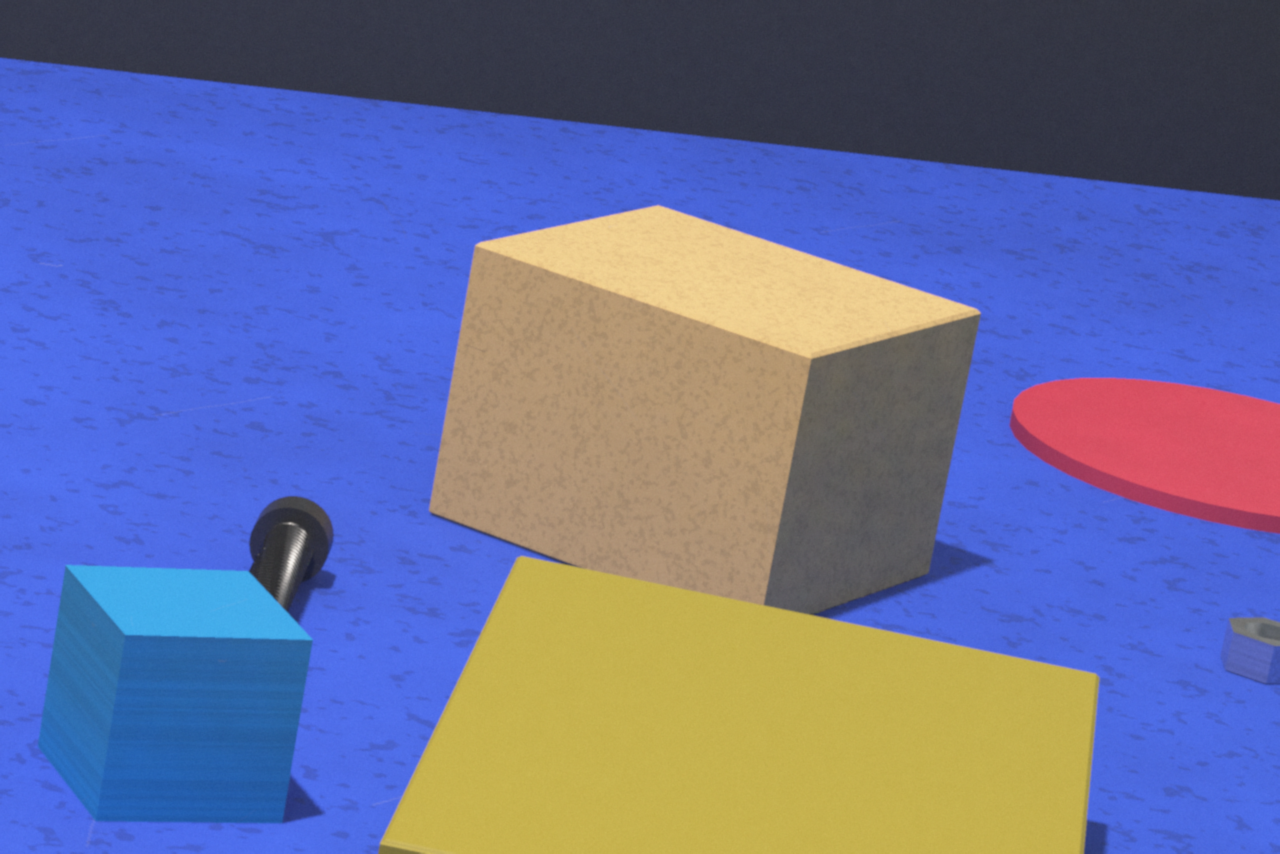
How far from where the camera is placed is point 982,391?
1236 mm

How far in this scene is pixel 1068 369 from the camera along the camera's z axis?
1.270 metres

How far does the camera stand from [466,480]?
1.059m

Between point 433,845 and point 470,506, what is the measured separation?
26.4cm

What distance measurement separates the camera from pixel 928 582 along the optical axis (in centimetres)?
108.2

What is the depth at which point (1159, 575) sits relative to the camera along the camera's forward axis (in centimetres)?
111.6

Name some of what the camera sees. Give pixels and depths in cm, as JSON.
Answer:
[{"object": "bolt", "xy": [289, 546], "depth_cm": 98.9}]

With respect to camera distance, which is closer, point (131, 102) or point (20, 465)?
point (20, 465)

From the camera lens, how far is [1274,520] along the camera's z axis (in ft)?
3.815

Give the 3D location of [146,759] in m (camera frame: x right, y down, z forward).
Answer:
(-0.083, 0.056, 0.869)

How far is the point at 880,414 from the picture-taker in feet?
3.425

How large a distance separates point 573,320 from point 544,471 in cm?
3.2

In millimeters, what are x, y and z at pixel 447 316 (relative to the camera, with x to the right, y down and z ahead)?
(-45, -26, 1215)

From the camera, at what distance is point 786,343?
3.332ft

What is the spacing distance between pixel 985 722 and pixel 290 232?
0.402 m

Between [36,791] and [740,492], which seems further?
[740,492]

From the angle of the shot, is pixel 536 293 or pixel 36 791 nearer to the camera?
pixel 36 791

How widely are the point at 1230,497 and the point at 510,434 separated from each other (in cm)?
19.9
